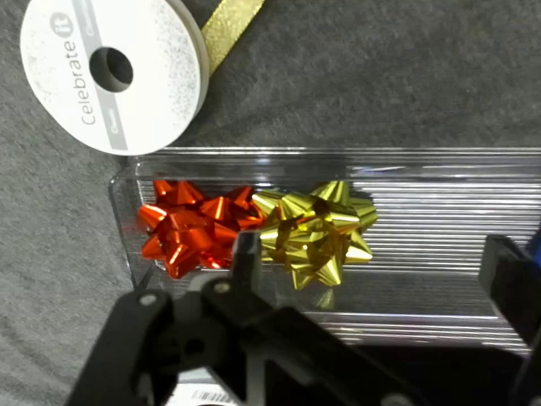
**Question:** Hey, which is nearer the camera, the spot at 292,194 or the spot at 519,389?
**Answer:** spot at 519,389

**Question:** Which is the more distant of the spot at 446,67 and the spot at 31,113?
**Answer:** spot at 31,113

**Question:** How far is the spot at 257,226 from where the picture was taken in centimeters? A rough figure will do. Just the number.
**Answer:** 22

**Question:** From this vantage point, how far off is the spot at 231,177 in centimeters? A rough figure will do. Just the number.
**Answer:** 23

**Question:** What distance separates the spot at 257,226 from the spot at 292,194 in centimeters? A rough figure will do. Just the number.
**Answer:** 3

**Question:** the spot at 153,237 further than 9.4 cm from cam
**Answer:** Yes

